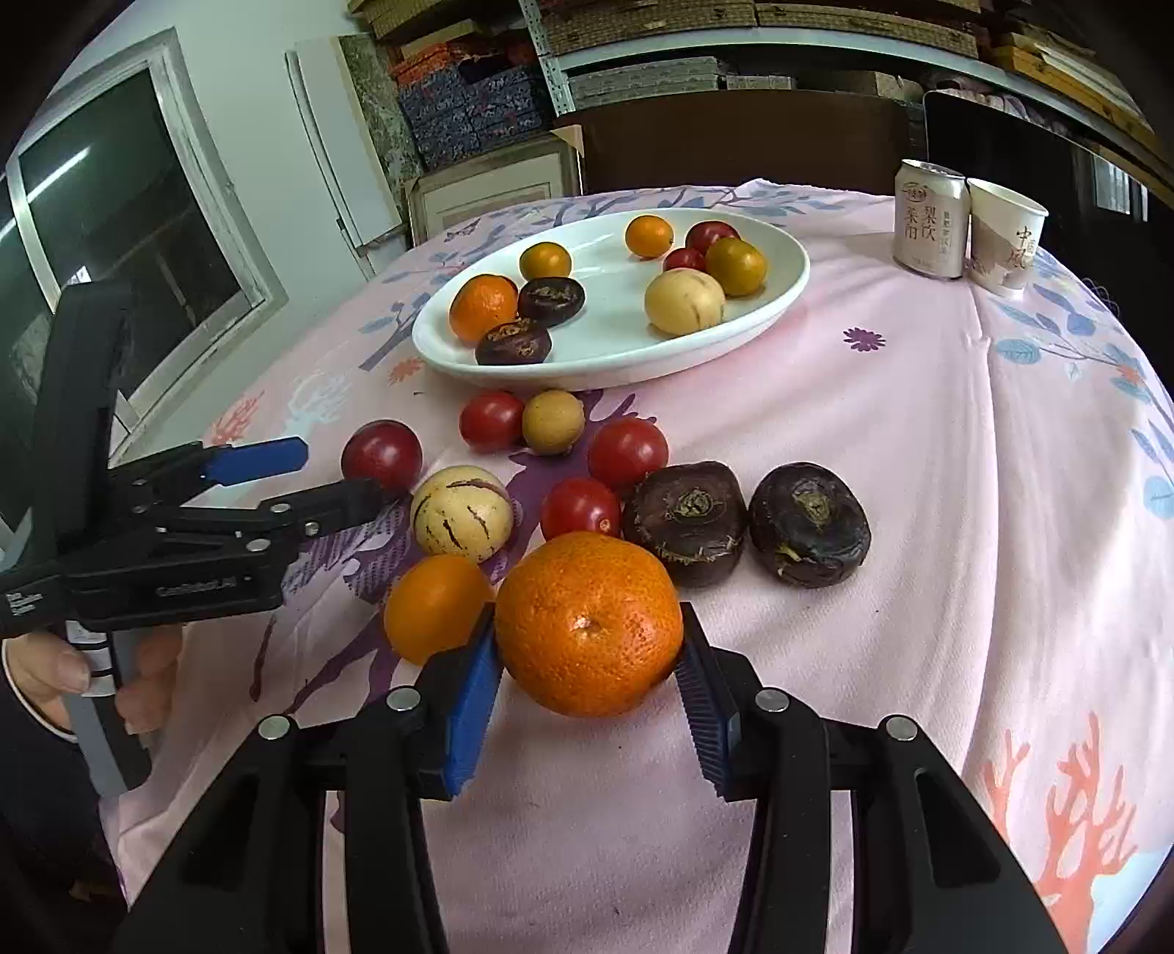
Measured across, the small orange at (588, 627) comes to 1.8 inches.
